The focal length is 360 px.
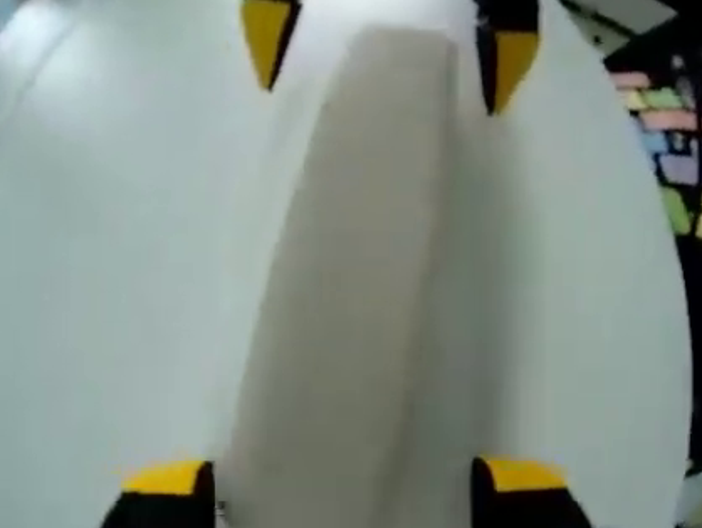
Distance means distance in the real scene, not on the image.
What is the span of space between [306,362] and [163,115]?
0.546 feet

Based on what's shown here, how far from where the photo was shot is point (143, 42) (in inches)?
8.35

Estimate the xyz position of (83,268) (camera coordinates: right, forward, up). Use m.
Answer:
(-0.137, 0.142, 0.003)

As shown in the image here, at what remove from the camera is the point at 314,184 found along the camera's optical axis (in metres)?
0.15

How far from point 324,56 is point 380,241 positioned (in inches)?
5.09

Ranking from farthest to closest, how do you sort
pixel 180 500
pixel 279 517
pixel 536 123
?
pixel 536 123 > pixel 279 517 > pixel 180 500

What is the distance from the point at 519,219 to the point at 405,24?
162 mm

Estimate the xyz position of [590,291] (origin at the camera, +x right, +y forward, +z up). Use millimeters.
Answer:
(112, 137, -9)

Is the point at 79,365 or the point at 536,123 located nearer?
the point at 79,365

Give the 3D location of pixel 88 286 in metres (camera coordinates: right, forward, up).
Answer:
(-0.130, 0.138, -0.007)

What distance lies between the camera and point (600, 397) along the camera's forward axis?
12.0 cm

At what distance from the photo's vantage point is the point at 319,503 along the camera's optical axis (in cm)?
10.8

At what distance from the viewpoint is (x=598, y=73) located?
200mm

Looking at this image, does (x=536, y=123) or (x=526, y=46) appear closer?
(x=526, y=46)

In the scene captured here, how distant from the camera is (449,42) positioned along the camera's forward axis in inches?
7.70

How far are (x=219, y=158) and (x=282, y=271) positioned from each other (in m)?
0.07

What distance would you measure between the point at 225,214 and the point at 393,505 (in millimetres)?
140

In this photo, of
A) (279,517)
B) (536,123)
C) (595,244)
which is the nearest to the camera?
(279,517)

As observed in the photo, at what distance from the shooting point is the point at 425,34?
19.8 cm

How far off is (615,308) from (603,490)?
8.7 centimetres

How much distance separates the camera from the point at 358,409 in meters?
0.12

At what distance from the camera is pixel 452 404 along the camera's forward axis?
12.1cm

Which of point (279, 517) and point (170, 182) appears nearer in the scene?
point (279, 517)
